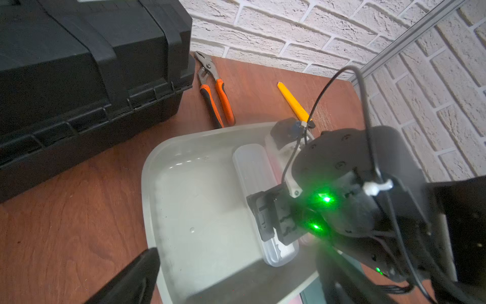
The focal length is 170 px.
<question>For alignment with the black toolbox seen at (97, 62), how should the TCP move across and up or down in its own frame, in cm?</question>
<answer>12.0 cm to the left, 8.9 cm up</answer>
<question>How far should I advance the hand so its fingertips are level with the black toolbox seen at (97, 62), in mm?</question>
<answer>99 mm</answer>
